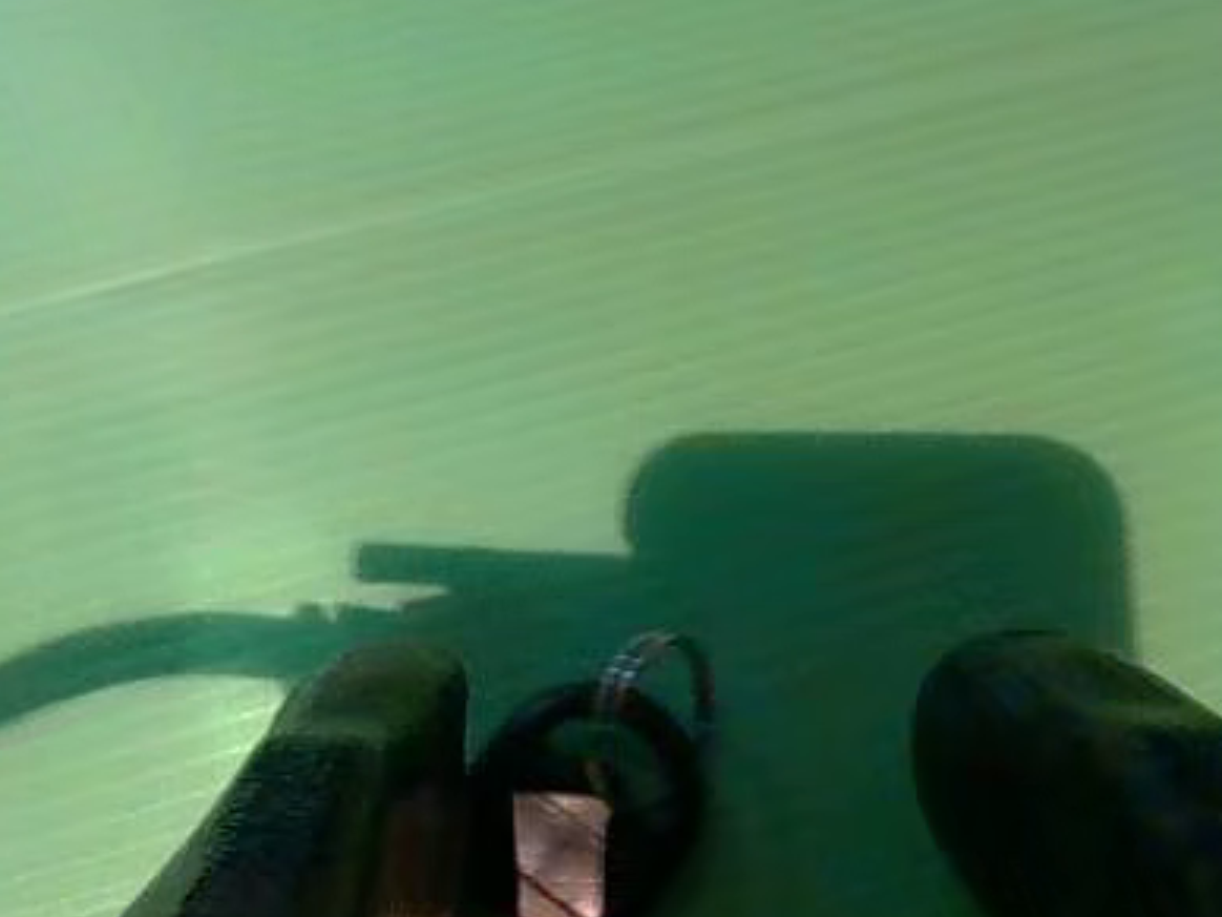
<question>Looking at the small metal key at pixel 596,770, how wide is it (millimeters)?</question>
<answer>18 millimeters wide.</answer>
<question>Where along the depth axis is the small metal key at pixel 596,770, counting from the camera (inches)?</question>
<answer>4.1 inches.</answer>
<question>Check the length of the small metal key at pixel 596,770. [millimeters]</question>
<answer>27 millimeters end to end.</answer>
